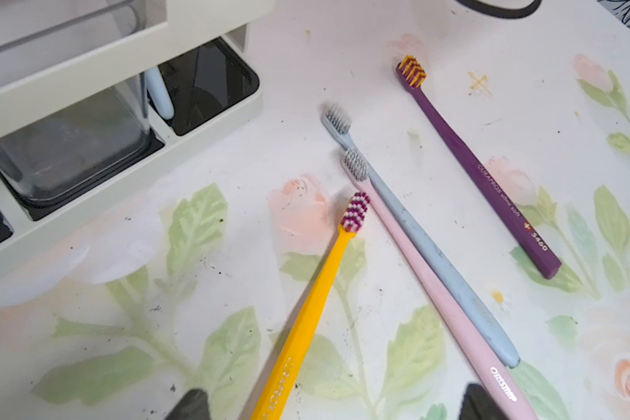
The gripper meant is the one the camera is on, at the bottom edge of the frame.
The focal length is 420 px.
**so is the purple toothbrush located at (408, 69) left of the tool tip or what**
no

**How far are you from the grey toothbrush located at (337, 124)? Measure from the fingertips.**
8 in

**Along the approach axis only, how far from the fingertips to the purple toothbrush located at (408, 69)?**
10 in

